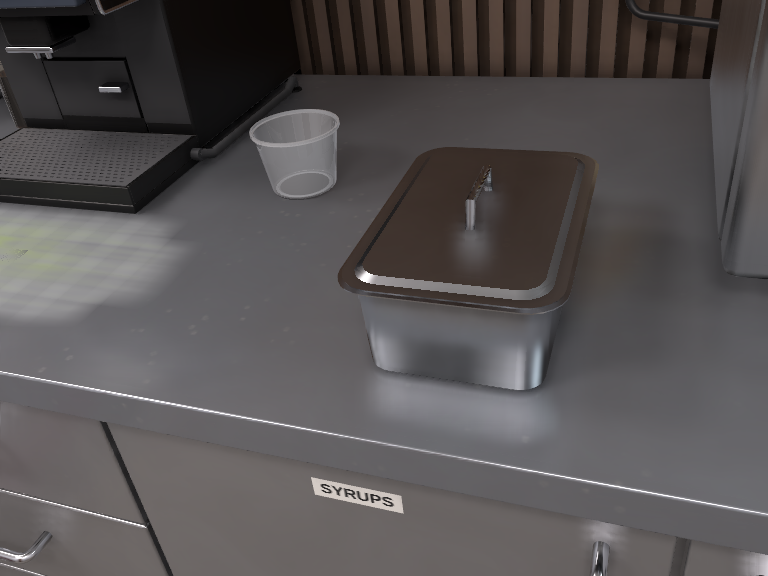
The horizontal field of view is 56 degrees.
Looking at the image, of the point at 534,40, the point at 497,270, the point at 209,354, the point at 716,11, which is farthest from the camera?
the point at 534,40

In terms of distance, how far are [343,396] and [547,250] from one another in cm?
19.6

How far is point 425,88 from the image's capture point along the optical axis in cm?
115.5

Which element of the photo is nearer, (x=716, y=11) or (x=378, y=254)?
(x=378, y=254)

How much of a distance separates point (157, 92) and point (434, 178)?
19.34 inches

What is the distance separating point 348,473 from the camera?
23.25 inches

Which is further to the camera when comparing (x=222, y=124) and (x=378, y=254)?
(x=222, y=124)

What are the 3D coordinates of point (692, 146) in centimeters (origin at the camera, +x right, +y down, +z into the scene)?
(37.7, -17.3, 88.6)

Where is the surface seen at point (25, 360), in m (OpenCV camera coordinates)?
(-0.327, 0.066, 0.661)

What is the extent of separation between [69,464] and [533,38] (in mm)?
887

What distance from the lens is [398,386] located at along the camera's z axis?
0.582 meters

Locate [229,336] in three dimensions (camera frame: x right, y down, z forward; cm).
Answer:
(-14.1, 4.4, 66.0)

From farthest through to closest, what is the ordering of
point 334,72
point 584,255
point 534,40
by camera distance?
point 334,72, point 534,40, point 584,255

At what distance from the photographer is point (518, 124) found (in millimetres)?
997

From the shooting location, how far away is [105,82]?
38.95 inches

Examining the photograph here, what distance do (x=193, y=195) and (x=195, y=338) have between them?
12.09 inches

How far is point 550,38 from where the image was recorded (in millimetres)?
1111

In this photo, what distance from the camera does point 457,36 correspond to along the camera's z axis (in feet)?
3.841

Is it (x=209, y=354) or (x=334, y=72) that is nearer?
(x=209, y=354)

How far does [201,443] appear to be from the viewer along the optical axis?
63.5 centimetres

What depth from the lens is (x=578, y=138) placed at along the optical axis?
36.97 inches

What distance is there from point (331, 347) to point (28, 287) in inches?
14.23
